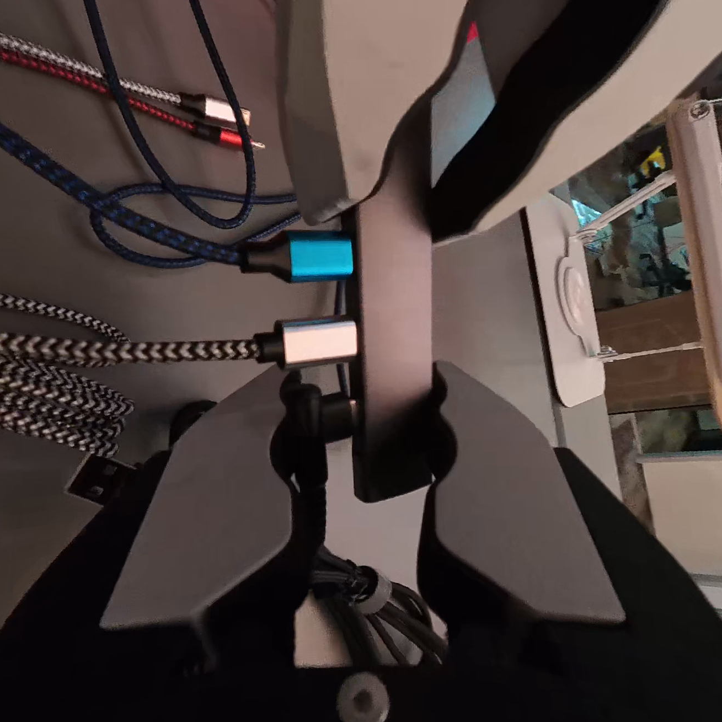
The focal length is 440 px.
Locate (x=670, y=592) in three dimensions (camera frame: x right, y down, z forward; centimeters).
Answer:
(4.6, 3.5, 6.3)

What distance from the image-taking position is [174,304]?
0.534 feet

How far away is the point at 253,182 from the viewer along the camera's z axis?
7.26 inches

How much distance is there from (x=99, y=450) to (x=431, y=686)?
10.9 cm

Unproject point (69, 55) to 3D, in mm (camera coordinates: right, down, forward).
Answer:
(-94, -98, 154)

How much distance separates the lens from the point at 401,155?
0.322 ft

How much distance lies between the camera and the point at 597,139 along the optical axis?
0.284 ft

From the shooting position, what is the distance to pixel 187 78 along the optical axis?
0.605ft

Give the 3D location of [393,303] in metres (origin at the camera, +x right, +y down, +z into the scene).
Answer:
(0.008, -0.013, 0.104)

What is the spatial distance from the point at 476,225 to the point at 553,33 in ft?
0.110

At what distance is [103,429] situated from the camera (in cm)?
12.4

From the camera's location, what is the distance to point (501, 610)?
0.203ft

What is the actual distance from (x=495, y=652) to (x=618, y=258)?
3.662 metres

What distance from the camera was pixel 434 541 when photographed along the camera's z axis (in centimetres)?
7.1

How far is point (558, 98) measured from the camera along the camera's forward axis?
0.080 metres
